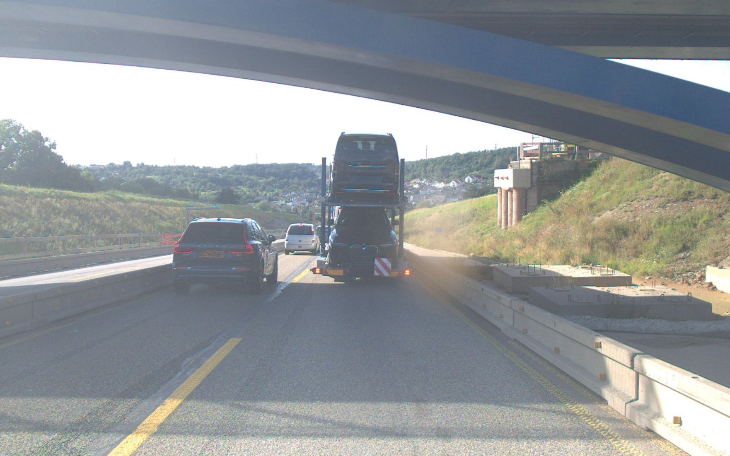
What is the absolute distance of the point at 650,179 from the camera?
108ft

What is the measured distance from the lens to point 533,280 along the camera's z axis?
2157 centimetres

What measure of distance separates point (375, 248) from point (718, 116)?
322 inches

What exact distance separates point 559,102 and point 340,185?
18.8 ft

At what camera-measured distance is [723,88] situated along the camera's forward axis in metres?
14.4

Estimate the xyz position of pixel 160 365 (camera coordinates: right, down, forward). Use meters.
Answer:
(-2.18, 1.40, 7.16)

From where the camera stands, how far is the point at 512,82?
1462cm

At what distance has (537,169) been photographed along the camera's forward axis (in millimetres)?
45166

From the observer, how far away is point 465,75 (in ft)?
48.7

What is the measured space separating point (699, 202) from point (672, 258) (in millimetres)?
4718

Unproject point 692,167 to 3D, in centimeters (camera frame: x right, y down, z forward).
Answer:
(958, -170, 1954)

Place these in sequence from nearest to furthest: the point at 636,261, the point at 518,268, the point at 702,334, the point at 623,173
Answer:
the point at 702,334 < the point at 518,268 < the point at 636,261 < the point at 623,173

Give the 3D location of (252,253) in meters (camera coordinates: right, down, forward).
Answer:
(-2.31, 0.50, 13.82)

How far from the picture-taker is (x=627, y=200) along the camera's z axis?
32051 millimetres

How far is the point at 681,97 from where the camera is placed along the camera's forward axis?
47.0 ft

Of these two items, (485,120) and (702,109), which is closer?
(702,109)

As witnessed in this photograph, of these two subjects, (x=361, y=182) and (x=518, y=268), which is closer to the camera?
(x=361, y=182)

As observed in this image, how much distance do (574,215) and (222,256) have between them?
24.1 m

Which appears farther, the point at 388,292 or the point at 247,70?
the point at 247,70

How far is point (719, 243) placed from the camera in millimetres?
25481

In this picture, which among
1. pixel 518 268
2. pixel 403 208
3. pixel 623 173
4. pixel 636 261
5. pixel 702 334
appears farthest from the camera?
pixel 623 173

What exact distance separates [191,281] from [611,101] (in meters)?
9.49

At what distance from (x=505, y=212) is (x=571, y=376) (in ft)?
140
